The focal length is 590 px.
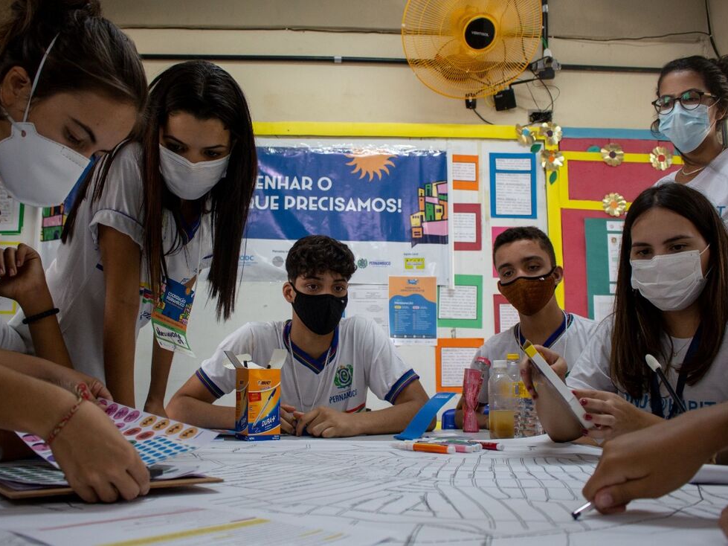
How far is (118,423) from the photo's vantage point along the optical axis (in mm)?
939

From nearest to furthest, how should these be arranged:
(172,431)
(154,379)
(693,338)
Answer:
(172,431) → (693,338) → (154,379)

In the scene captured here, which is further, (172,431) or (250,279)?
(250,279)

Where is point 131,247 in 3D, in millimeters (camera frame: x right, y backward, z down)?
(-498, -1276, -55)

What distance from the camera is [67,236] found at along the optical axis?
1.36m

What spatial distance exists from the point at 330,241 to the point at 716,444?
4.99ft

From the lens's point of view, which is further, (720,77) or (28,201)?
(720,77)

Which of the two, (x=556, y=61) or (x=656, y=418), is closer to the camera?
(x=656, y=418)

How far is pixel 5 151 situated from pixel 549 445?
1167 mm

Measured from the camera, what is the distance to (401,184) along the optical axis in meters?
2.78

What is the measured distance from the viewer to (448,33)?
2.49m

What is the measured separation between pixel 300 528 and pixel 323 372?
57.6 inches

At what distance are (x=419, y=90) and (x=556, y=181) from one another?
79cm

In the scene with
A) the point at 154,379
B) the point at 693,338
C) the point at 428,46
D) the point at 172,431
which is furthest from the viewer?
the point at 428,46

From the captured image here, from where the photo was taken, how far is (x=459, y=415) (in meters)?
1.82

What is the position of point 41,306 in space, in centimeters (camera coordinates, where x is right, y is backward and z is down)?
(-65, -121, 7)

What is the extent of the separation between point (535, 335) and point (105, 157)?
55.9 inches

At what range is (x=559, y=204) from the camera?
9.15 ft

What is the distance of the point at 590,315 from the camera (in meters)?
2.72

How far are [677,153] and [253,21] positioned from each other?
2.15 meters

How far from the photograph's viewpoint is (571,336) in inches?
77.5

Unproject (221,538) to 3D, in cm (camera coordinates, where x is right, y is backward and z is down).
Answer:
(-12, -49, 22)

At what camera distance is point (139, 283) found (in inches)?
51.1
